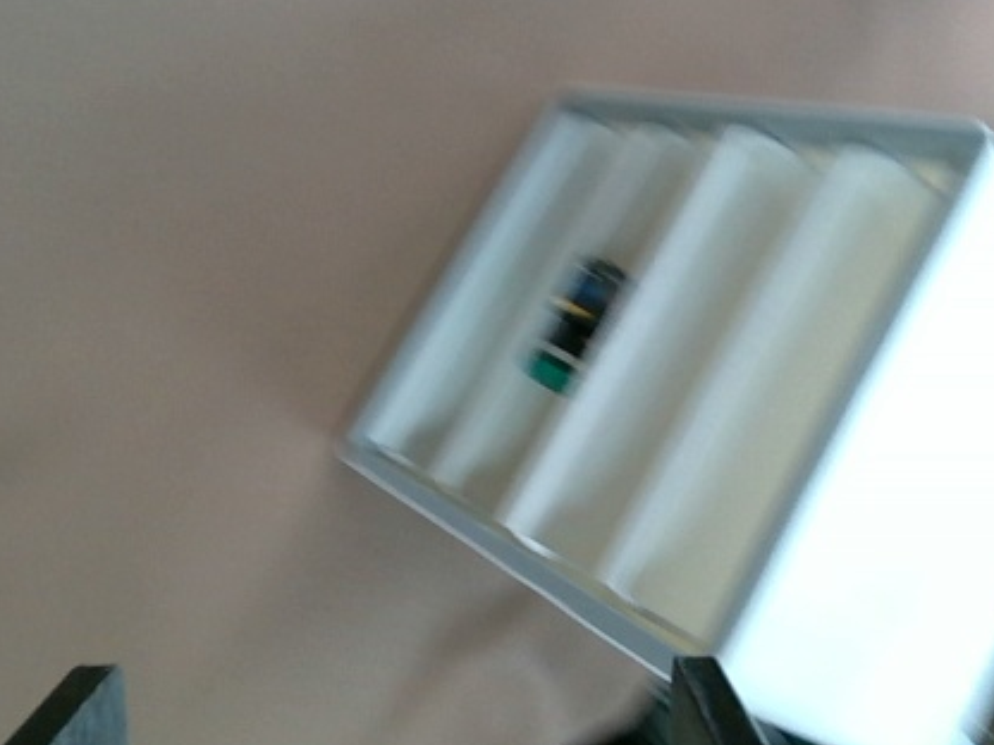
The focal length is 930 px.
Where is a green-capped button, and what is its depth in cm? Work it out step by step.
Location: (565, 330)
Endpoints: (542, 383), (608, 264)
Size in the image = sqrt((608 - 542)^2 + (383 - 264)^2) = 136 px
Actual size: about 7.9 cm
Depth = focal length * actual size / size in the image = 930 * 7.9 / 136 = 54.0 cm
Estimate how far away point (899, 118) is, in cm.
45.0
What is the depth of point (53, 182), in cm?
44.5
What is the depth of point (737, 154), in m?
0.50
